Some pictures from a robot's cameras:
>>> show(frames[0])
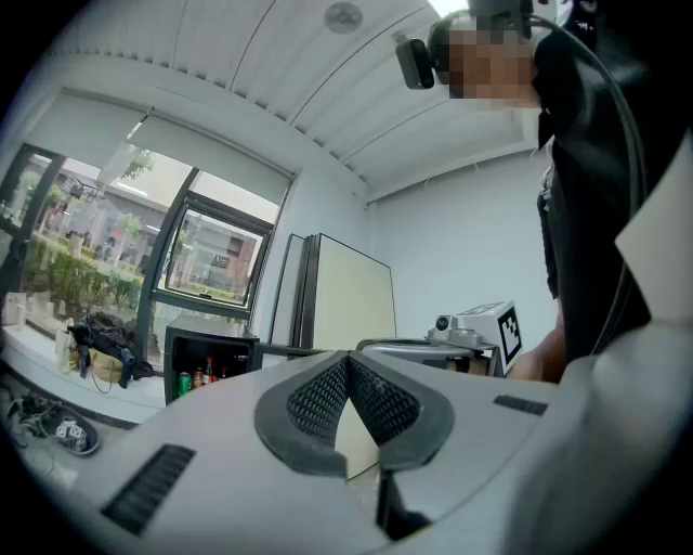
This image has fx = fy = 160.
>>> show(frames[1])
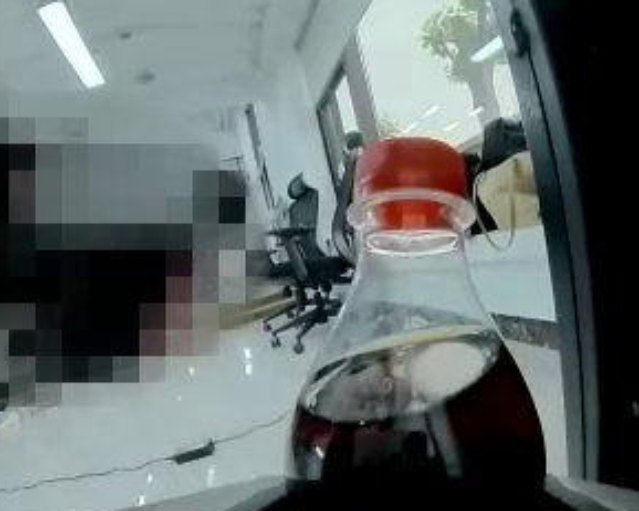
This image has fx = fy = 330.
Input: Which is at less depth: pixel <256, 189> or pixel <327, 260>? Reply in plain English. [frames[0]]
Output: Of pixel <327, 260> and pixel <256, 189>, the one nearer the lens is pixel <327, 260>.
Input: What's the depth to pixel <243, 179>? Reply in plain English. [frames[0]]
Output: From where the picture was taken, pixel <243, 179> is about 1.27 m away.
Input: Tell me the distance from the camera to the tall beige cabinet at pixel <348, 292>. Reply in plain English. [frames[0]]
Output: In camera coordinates, the tall beige cabinet at pixel <348, 292> has a depth of 1.20 m.
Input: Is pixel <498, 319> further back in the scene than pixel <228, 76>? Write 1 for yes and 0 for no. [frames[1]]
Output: 0
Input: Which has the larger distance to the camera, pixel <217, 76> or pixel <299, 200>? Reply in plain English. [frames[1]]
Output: Measured from the camera, the farther of pixel <217, 76> and pixel <299, 200> is pixel <217, 76>.
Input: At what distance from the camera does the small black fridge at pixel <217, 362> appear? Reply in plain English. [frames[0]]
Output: The small black fridge at pixel <217, 362> appears at a camera distance of 0.67 m.
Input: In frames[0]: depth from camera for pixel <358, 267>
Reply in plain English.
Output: The distance from the camera to pixel <358, 267> is 1.37 m.
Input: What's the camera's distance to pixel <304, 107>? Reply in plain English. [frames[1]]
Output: Measured from the camera, pixel <304, 107> is 3.31 m away.
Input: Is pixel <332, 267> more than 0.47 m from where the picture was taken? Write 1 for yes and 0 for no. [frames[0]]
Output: 1
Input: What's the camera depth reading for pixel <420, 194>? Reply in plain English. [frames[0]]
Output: The z-distance from the camera to pixel <420, 194> is 1.67 m.
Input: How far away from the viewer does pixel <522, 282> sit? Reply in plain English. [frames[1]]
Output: The distance from the camera to pixel <522, 282> is 0.89 m.
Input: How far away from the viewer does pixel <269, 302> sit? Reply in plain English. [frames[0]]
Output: The camera sees pixel <269, 302> at a depth of 1.20 m.
